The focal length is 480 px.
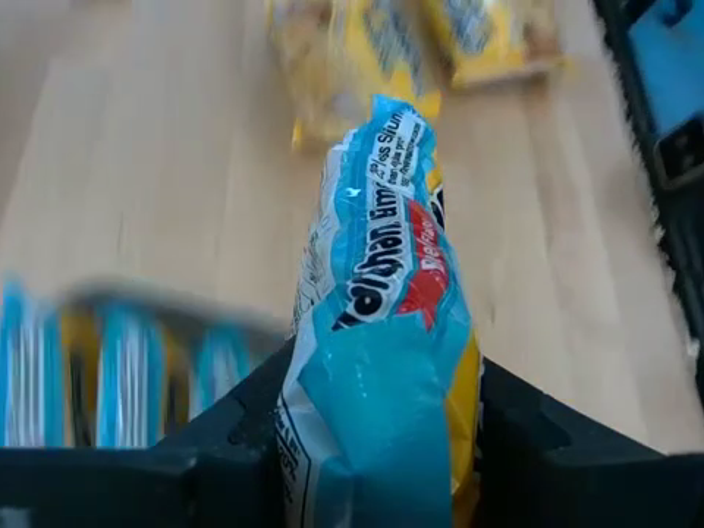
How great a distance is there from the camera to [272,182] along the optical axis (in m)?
0.341

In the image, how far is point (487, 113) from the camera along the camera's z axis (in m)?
0.405

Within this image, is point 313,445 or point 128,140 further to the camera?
point 128,140

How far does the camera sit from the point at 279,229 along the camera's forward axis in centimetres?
32.7

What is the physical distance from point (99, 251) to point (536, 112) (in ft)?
1.192

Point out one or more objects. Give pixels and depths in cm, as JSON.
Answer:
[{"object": "blue-and-yellow packet", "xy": [382, 307], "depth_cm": 7.2}]

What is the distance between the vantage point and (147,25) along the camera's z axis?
0.376 metres

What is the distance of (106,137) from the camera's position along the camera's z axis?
33.0 centimetres

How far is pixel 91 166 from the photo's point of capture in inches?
12.57

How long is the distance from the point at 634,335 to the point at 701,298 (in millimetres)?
65

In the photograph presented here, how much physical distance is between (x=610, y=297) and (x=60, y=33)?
46.6cm

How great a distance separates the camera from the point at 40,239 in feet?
0.961

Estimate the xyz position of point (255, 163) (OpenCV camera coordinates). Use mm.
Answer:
(-71, -73, 345)

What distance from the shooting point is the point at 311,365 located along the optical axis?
6.9 cm

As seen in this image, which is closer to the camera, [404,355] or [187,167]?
[404,355]

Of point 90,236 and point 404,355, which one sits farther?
point 90,236

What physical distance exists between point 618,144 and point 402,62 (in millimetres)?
204

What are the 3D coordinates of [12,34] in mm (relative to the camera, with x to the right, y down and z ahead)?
(-263, -178, 350)
